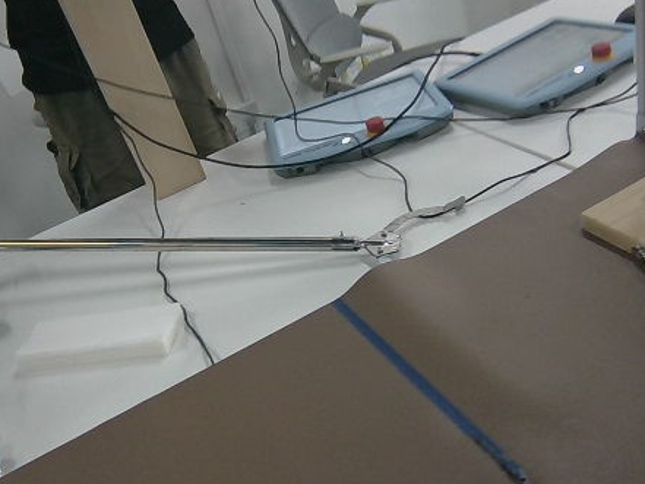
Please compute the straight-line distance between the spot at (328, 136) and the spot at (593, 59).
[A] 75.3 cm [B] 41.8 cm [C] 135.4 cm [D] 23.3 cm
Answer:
[B] 41.8 cm
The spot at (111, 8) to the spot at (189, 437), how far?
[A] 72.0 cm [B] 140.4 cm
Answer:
[A] 72.0 cm
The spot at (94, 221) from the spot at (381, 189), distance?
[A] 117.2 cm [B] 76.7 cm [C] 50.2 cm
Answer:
[C] 50.2 cm
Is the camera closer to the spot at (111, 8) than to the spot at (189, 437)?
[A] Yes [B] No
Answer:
[B] No
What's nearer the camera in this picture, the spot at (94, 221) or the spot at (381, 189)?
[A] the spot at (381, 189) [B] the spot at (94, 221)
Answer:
[A] the spot at (381, 189)
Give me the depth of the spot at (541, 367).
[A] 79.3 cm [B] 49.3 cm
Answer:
[B] 49.3 cm
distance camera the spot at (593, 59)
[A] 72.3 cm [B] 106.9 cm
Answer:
[B] 106.9 cm
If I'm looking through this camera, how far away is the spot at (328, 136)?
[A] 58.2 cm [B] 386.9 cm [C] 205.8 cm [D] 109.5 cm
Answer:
[D] 109.5 cm
